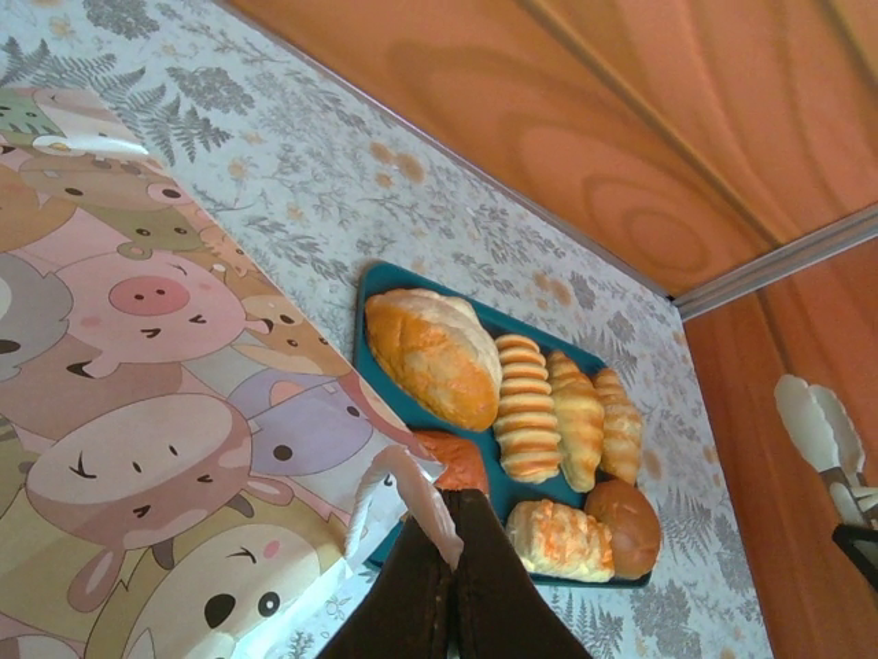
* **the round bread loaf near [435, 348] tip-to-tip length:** 14 centimetres
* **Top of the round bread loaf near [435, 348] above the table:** 7 centimetres
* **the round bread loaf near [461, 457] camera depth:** 44 centimetres
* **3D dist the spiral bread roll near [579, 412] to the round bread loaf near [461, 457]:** 17 centimetres
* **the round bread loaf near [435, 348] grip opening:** 9 centimetres
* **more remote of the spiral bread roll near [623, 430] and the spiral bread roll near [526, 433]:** The spiral bread roll near [623, 430]
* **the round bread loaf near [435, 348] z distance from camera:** 43 centimetres
